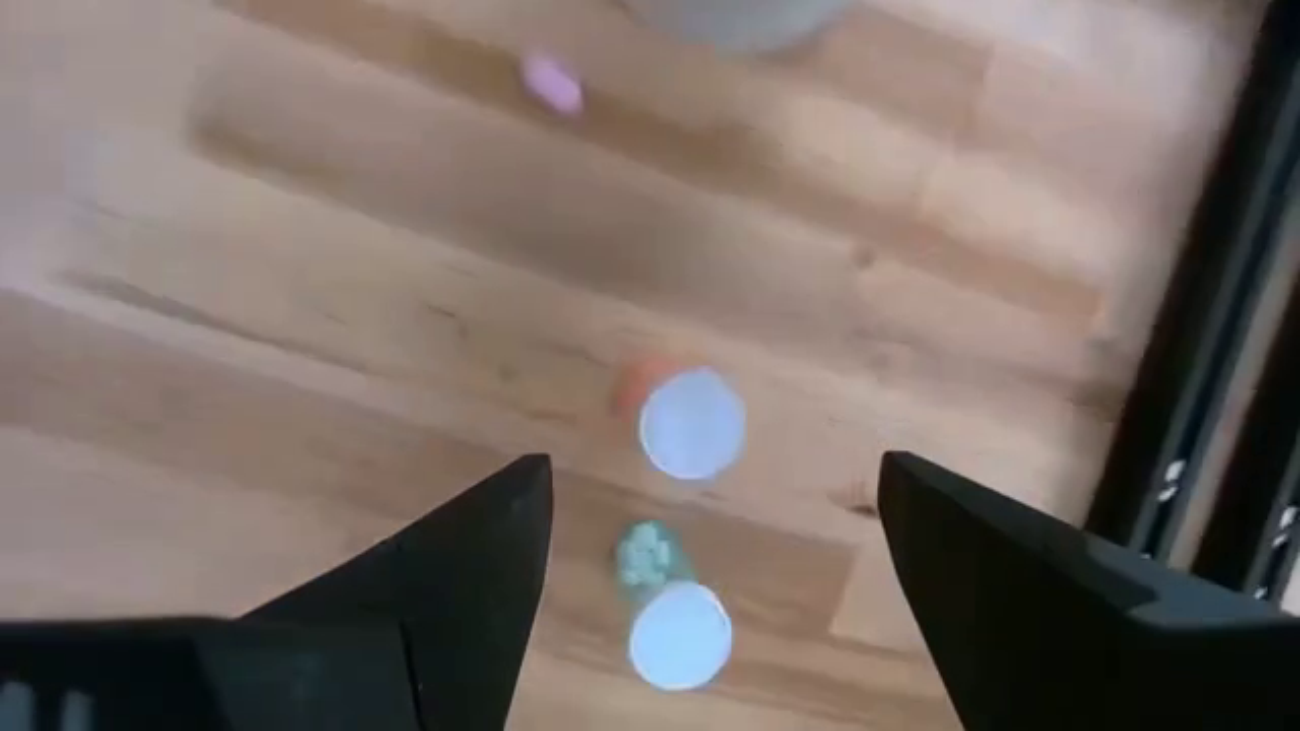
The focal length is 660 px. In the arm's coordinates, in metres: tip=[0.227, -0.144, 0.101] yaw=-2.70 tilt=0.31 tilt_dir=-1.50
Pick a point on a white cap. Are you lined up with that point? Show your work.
White cap: at (687, 429)
Where the gripper would land: (656, 396)
Error right in the image ≈ 0.008 m
Error up in the image ≈ -0.008 m
Image right, in the arm's axes = (cos(yaw), sin(yaw)) = (cos(-2.70), sin(-2.70)) = (-0.904, -0.427)
Image up, in the arm's axes = (-sin(yaw), cos(yaw)) = (0.427, -0.904)
Move = error right * image right + error up * image up = 0.008 * (-0.904, -0.427) + (-0.008) * (0.427, -0.904) = (-0.011, 0.004) m
Target = tip + move = (0.227, -0.144) + (-0.011, 0.004) = (0.216, -0.140) m
Distance to move = sqrt((-0.011)^2 + 0.004^2) = 0.012 m
Lined up (within 0.02 m)? 0.012 < 0.02, so yes
